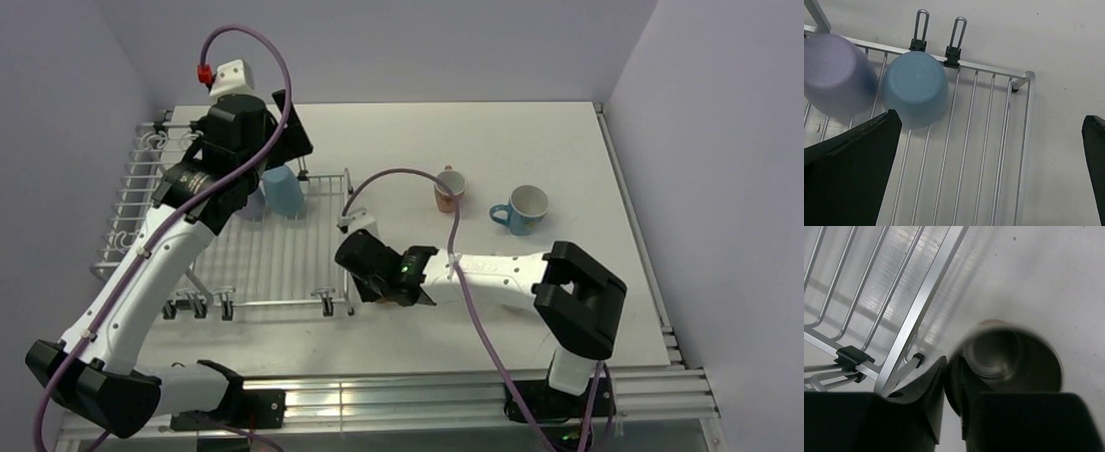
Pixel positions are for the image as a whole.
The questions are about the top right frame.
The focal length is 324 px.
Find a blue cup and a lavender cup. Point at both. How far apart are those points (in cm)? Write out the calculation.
Blue cup: at (915, 88), depth ≈ 30.3 cm
Lavender cup: at (833, 72), depth ≈ 28.7 cm
Difference in the image plane ≈ 7.2 cm
Depth difference = 30.3 − 28.7 = 1.6 cm
Distance = √(difference in the image plane² + depth difference²) = √(7.2² + 1.6²) = 7.4 cm
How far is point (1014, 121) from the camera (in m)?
0.48
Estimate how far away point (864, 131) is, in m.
0.12
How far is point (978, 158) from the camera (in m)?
0.45
